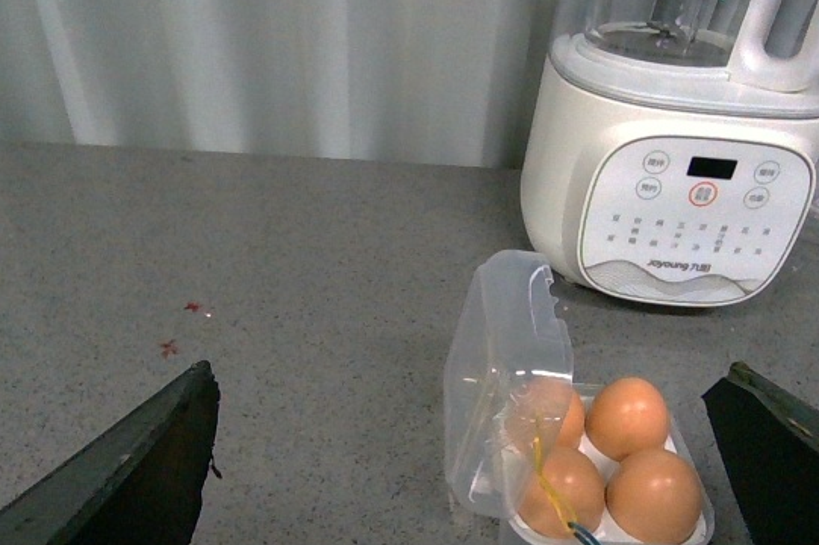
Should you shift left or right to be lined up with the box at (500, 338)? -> Right
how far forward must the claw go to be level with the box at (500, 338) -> Approx. 11.7 centimeters
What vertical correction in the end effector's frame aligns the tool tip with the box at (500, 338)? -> Down 8.0 centimeters
